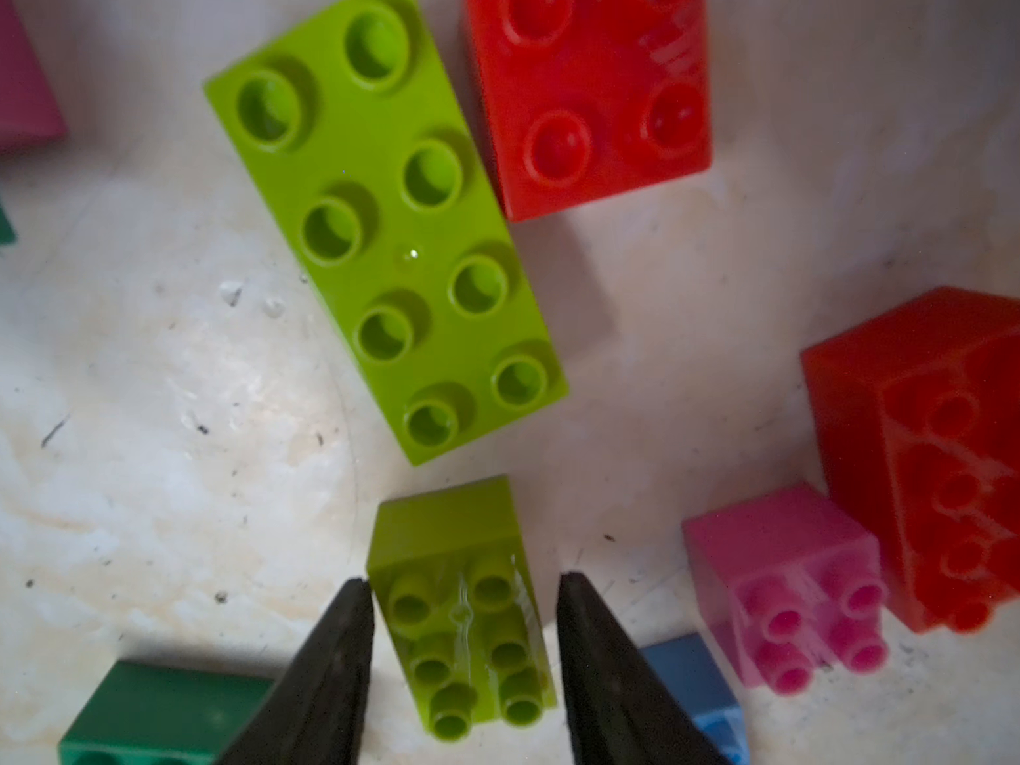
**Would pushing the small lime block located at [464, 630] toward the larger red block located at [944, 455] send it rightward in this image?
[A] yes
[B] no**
A

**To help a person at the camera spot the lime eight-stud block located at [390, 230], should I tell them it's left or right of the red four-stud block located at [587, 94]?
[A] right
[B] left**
B

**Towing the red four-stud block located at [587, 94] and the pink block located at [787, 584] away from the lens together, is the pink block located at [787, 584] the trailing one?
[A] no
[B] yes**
A

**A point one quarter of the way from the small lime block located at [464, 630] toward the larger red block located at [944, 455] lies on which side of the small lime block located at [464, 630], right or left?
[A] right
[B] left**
A

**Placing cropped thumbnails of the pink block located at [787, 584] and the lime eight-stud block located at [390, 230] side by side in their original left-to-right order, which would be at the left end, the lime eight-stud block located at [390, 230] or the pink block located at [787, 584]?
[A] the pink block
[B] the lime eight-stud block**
B

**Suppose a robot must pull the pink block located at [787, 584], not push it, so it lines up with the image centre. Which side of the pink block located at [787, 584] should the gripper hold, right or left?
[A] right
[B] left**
B

